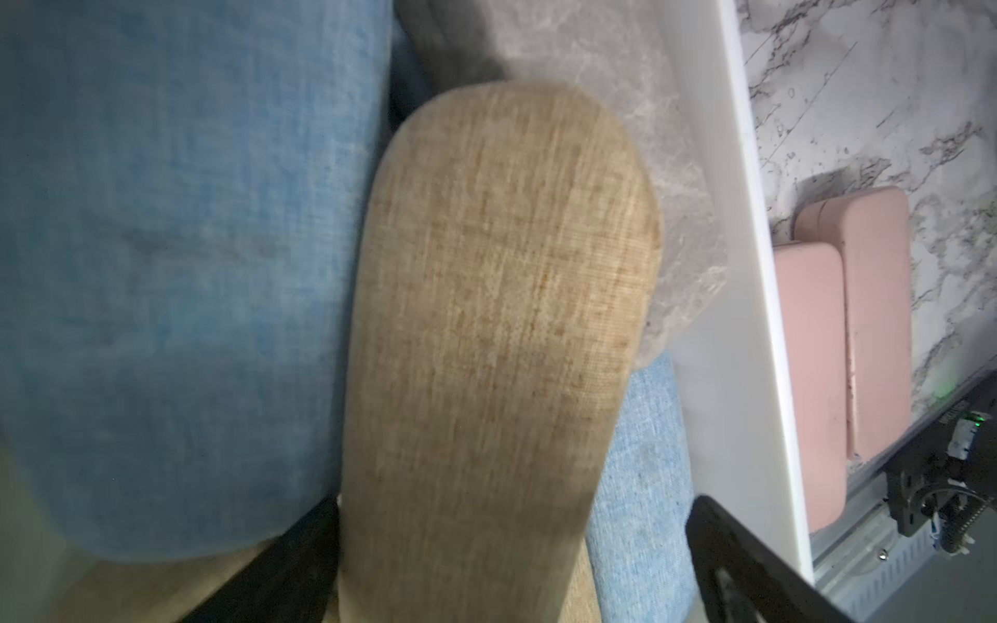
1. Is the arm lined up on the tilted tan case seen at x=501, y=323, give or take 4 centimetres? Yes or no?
No
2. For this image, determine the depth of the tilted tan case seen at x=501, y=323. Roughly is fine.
7 centimetres
